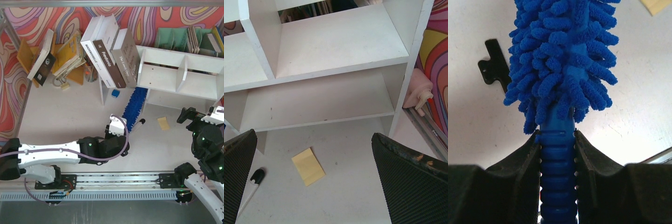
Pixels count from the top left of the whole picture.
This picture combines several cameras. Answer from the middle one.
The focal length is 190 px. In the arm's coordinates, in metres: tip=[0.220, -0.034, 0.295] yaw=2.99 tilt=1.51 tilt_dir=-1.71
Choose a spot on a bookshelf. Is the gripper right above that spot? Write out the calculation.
Bookshelf: at (330, 46)
Where the gripper would land: (343, 204)
Gap right in the image ≈ 0.015 m (measured parallel to the ground, though from here the point appears left of the landing spot)
Gap up in the image ≈ 0.170 m
Image right, in the arm's axes = (cos(yaw), sin(yaw)) = (cos(2.99), sin(2.99)) = (-0.989, 0.151)
Image up, in the arm's axes = (-sin(yaw), cos(yaw)) = (-0.151, -0.989)
Move = gap right × image right + gap up × image up = 0.015 × (-0.989, 0.151) + 0.170 × (-0.151, -0.989) = (-0.041, -0.166) m
Goal = tip + move = (0.220, -0.034) + (-0.041, -0.166) = (0.179, -0.200) m
Distance to move = √((-0.041)² + (-0.166)²) = 0.171 m
Lined up (within 0.02 m)? 0.171 ≥ 0.02, so no
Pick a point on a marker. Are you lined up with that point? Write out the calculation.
Marker: at (256, 176)
Where the gripper would land: (343, 204)
Gap right in the image ≈ -0.197 m
Gap up in the image ≈ 0.062 m
Image right, in the arm's axes = (cos(yaw), sin(yaw)) = (cos(2.99), sin(2.99)) = (-0.989, 0.151)
Image up, in the arm's axes = (-sin(yaw), cos(yaw)) = (-0.151, -0.989)
Move = gap right × image right + gap up × image up = -0.197 × (-0.989, 0.151) + 0.062 × (-0.151, -0.989) = (0.185, -0.091) m
Goal = tip + move = (0.220, -0.034) + (0.185, -0.091) = (0.405, -0.125) m
Distance to move = √(0.185² + (-0.091)²) = 0.206 m
Lined up (within 0.02 m)? 0.206 ≥ 0.02, so no
